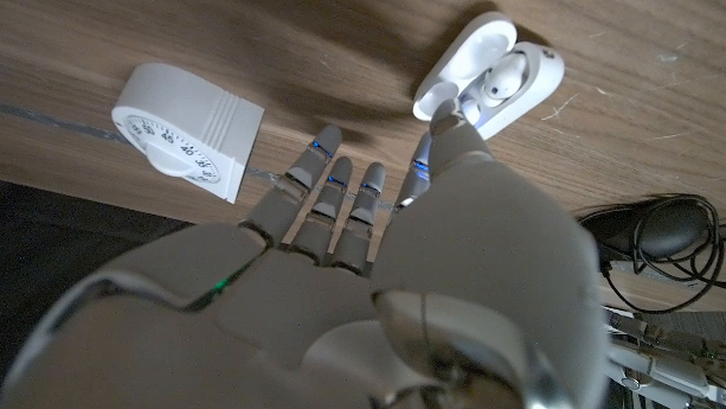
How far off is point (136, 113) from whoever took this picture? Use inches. 6.3 in or so.
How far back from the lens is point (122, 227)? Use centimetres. Approximately 46.8 cm.
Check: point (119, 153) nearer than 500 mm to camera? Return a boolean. True
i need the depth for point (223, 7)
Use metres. Maybe 0.133 m.
